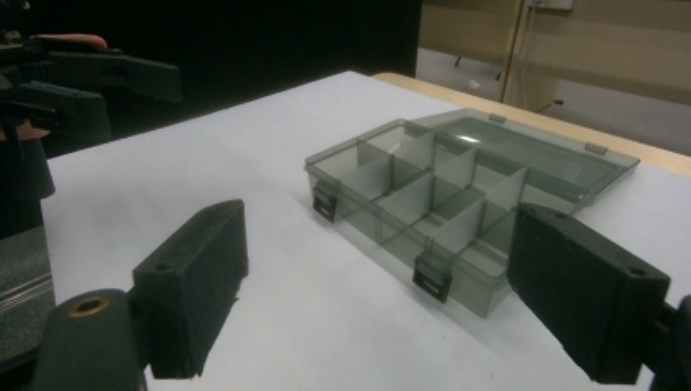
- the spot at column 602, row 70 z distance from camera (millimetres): 1337
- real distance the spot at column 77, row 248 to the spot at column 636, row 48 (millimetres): 1657
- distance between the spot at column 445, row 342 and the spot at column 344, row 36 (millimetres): 1052
